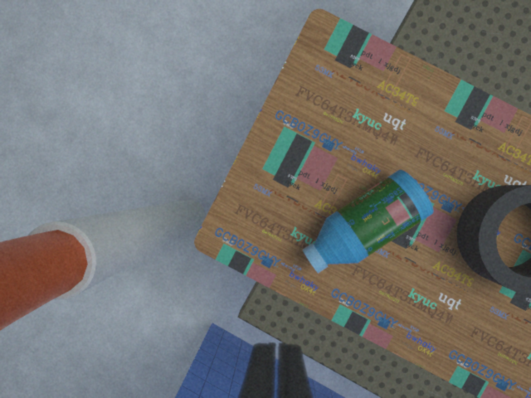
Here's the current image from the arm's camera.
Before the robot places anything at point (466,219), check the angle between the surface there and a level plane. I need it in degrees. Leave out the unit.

90

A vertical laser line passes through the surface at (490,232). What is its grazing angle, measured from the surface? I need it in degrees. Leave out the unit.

90

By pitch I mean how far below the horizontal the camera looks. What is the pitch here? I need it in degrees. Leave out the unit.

87

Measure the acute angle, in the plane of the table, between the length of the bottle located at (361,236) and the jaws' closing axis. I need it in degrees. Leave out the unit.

36

